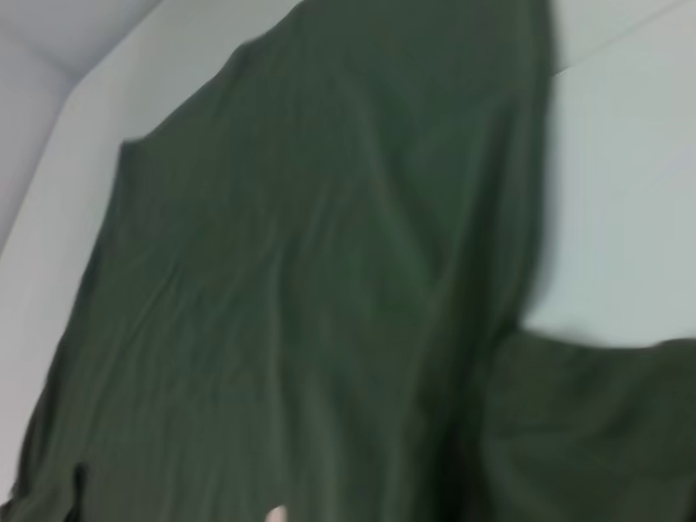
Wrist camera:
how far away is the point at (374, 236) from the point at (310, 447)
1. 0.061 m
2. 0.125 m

2

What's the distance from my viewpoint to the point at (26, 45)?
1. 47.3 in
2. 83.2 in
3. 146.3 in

1

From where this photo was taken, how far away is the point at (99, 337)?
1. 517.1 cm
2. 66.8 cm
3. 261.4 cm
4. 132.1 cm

2

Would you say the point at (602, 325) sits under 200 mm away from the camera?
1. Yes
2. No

2

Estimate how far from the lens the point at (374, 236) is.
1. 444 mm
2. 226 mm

1

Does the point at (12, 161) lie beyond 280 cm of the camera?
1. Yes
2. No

2

